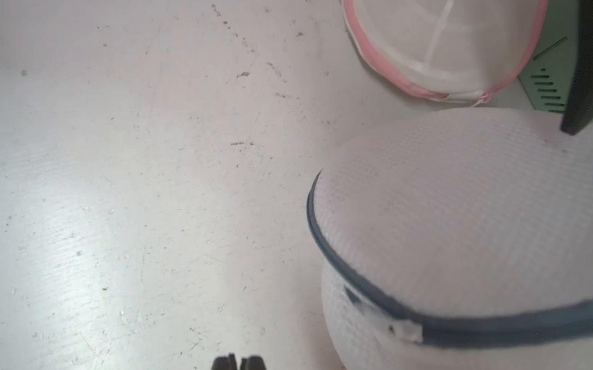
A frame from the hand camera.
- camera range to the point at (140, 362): 0.175 m
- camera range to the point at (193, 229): 0.205 m
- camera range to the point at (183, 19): 0.245 m
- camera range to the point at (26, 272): 0.168 m
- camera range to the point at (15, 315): 0.160 m
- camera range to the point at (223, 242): 0.209 m
